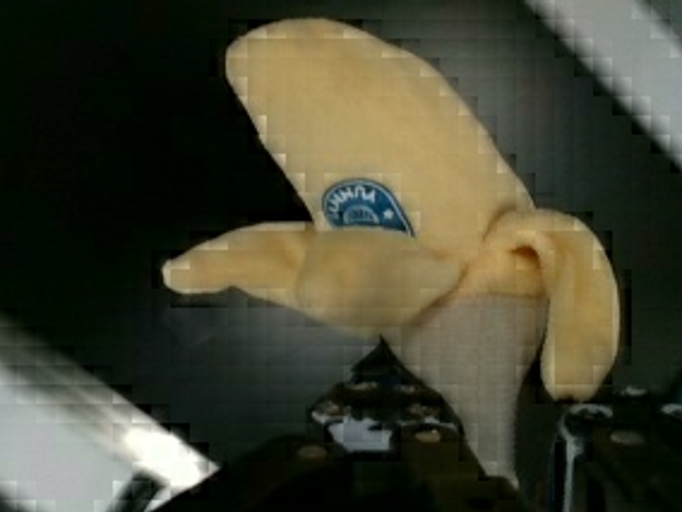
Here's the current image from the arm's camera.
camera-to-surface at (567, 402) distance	141 mm.
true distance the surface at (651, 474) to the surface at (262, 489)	56 mm.
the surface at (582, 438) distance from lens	131 mm.
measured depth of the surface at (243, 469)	105 mm.
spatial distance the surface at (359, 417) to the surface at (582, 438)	40 mm.
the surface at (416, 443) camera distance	114 mm.
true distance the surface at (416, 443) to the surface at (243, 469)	27 mm.
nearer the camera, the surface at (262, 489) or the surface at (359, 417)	The surface at (262, 489).
